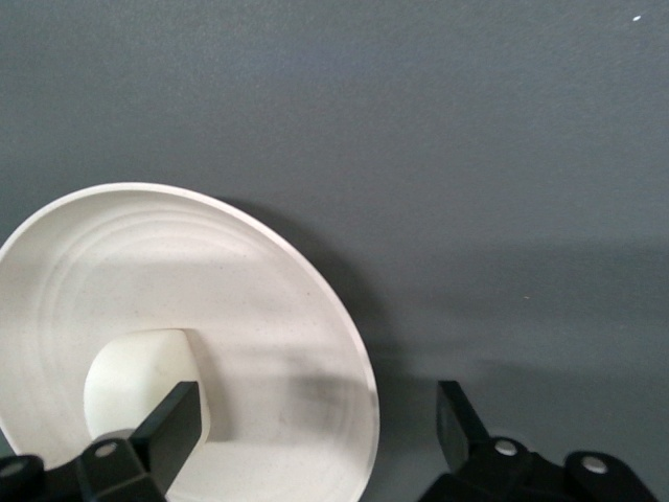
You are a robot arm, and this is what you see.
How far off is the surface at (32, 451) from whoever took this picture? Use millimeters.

approximately 205 mm

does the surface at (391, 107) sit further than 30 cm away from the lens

no

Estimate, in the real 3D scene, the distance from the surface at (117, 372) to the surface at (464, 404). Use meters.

approximately 0.131 m

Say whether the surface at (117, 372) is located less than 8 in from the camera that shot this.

yes

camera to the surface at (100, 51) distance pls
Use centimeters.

approximately 17.6 cm

